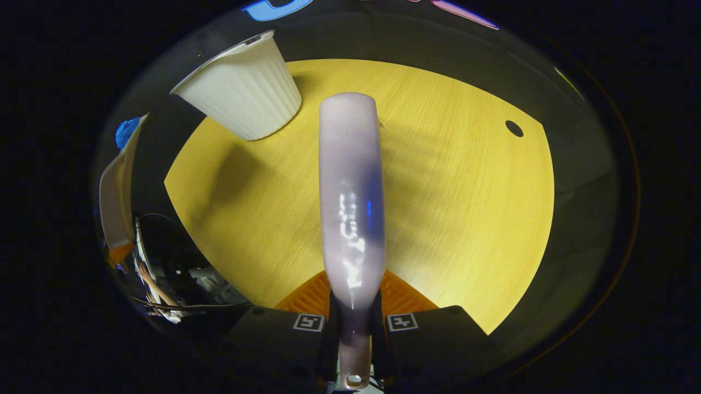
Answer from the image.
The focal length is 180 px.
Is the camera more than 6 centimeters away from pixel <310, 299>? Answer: yes
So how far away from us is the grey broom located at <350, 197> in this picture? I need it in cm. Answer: 9.0 centimeters
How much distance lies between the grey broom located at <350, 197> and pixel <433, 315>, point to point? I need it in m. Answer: 0.081 meters
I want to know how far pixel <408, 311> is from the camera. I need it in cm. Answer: 7.4 centimeters
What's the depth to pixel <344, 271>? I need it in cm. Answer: 8.9 centimeters
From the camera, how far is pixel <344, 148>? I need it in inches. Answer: 3.5 inches
